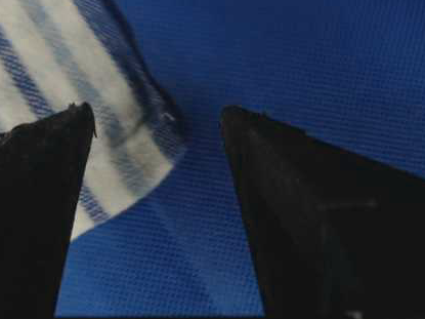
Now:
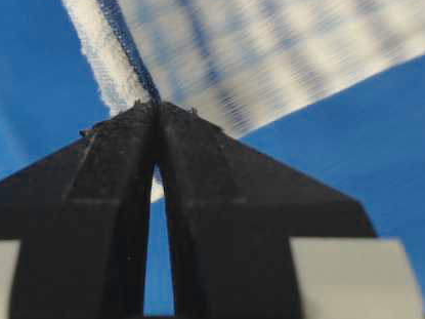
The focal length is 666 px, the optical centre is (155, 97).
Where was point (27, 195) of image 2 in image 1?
on the gripper
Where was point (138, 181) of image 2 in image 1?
on the gripper
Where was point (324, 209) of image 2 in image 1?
on the gripper
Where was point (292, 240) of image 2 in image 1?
on the gripper
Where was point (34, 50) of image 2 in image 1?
out of view
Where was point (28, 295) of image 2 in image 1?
on the gripper
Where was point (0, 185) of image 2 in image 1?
on the gripper
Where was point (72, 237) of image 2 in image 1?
on the gripper
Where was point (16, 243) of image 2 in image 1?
on the gripper
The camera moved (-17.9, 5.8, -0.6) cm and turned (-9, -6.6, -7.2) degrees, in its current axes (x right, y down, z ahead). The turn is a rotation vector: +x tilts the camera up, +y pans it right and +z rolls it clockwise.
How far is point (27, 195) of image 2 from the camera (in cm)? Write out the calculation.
Match in image 1: it moves with the camera, so can't triangulate
Depth by eye ≈ 9.1 cm
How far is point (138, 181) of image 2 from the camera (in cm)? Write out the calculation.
Match in image 1: it moves with the camera, so can't triangulate
Depth by eye ≈ 11.0 cm
